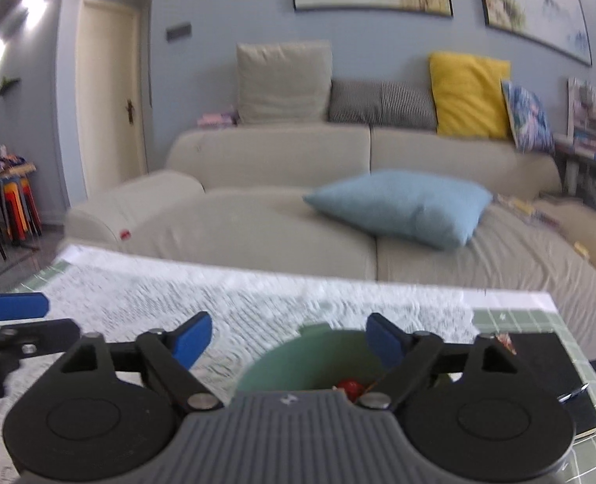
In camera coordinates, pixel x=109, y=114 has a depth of 2204 mm.
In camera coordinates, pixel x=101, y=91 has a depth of 2021 mm.
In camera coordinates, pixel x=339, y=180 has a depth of 1195 mm.
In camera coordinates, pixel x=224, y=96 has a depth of 1377 mm.
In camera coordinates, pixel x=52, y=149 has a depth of 1694 mm.
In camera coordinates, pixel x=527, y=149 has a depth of 976 mm.
